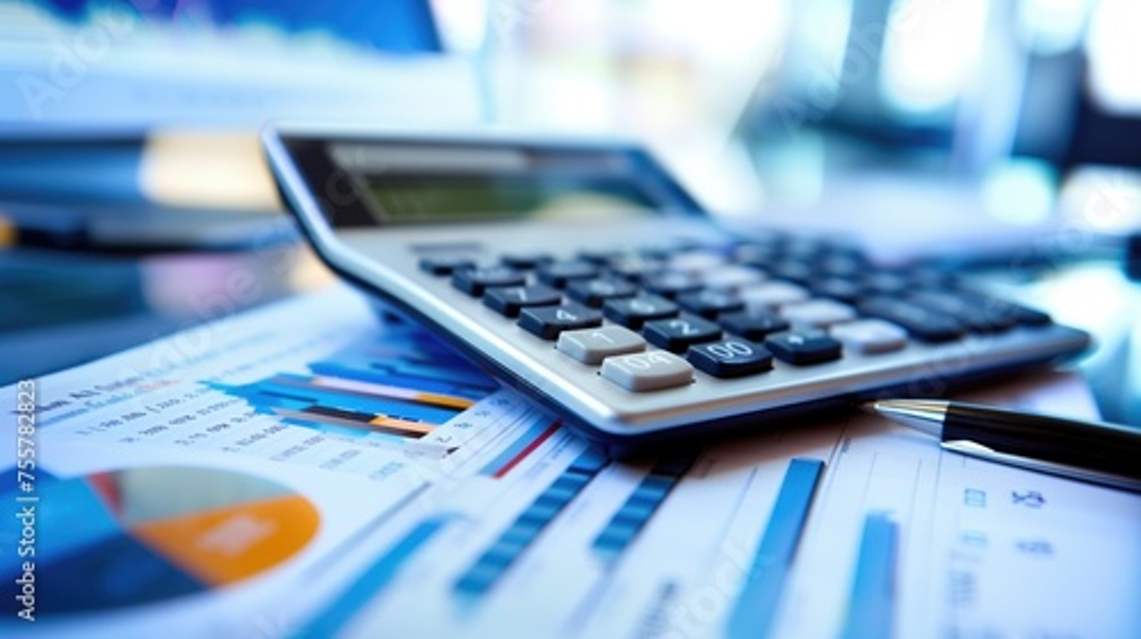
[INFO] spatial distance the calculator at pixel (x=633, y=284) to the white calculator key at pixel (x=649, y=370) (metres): 0.06
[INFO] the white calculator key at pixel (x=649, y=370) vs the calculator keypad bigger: calculator keypad
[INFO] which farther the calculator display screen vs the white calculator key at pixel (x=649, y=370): calculator display screen
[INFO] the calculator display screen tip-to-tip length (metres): 0.09
